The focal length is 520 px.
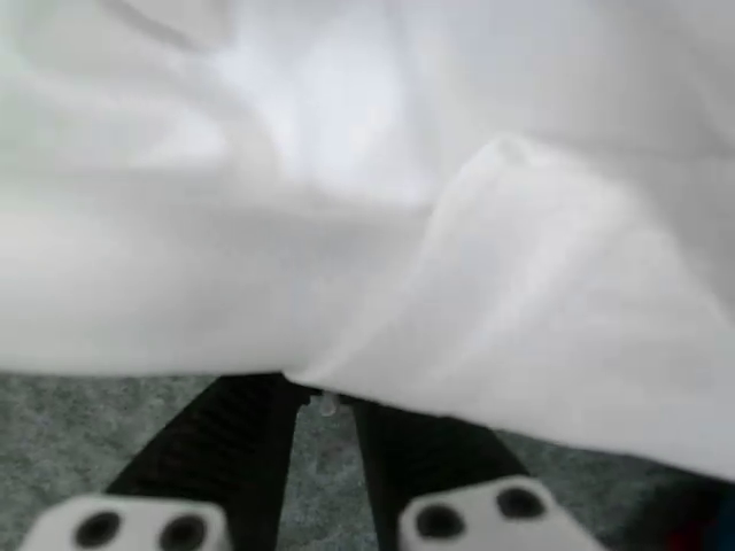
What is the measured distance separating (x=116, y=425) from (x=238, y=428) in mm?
40

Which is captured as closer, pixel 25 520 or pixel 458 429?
pixel 458 429

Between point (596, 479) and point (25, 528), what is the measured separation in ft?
0.56

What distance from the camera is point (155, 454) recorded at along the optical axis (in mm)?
110

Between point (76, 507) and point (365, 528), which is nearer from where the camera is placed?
point (76, 507)

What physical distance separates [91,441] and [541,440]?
0.12 meters

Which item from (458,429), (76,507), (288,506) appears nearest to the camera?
(76,507)

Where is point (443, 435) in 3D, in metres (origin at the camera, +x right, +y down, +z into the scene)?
(0.019, 0.038, 0.119)

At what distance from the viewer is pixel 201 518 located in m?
0.09

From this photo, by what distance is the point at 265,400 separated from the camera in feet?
0.43

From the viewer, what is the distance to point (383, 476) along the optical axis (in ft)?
0.36

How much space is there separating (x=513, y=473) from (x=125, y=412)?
0.10 m

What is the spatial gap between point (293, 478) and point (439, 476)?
5.0 centimetres

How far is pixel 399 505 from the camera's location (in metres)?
0.10

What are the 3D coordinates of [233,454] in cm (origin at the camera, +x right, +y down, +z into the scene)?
(-2.7, 4.0, 11.2)

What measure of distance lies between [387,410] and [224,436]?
4.0cm

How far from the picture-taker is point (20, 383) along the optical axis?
0.13 m

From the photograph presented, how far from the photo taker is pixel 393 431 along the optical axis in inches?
4.82

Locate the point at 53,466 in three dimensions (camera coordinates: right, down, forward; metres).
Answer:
(-0.087, 0.056, 0.148)

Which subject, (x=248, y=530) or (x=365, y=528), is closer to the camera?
(x=248, y=530)

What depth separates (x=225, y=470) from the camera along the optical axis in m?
0.11

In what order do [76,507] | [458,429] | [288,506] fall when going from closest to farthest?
[76,507], [458,429], [288,506]

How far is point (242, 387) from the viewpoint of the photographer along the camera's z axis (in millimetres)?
136
